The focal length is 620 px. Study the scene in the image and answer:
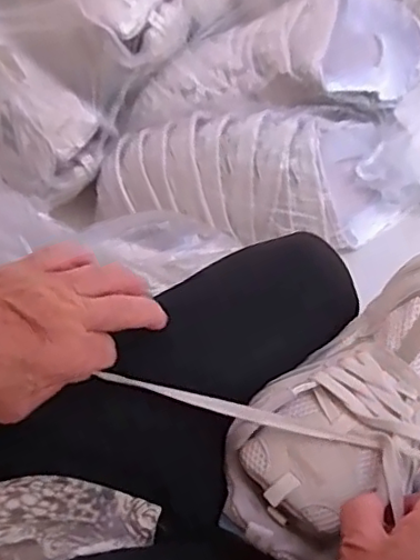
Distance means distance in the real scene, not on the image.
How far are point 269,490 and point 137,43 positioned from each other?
27.52 inches

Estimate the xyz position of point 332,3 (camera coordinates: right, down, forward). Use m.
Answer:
(0.168, -0.346, 0.889)

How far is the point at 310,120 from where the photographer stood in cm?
84.3

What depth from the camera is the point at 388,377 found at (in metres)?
0.376

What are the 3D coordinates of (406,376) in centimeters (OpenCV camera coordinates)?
(12.4, 6.1, 37.6)

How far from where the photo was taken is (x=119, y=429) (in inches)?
17.48

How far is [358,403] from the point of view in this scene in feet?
1.204

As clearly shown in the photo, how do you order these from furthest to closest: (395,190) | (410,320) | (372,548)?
1. (395,190)
2. (410,320)
3. (372,548)

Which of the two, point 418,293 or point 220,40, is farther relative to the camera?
point 220,40

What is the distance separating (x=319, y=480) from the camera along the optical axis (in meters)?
0.353

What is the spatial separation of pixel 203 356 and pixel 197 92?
0.567 m

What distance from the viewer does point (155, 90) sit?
0.927 meters

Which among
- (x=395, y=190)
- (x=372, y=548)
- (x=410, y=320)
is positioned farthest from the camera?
(x=395, y=190)

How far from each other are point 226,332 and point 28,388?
0.140 meters

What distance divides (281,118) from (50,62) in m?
0.316

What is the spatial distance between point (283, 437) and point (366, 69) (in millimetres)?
653

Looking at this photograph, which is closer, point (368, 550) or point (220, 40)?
point (368, 550)

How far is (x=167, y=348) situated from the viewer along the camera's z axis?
0.415m

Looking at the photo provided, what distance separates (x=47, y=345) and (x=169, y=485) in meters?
0.161

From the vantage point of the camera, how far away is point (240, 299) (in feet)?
1.440

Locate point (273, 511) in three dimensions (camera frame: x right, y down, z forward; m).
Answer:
(0.040, 0.148, 0.375)

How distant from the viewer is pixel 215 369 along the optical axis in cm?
41.0

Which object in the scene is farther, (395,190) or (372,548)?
(395,190)
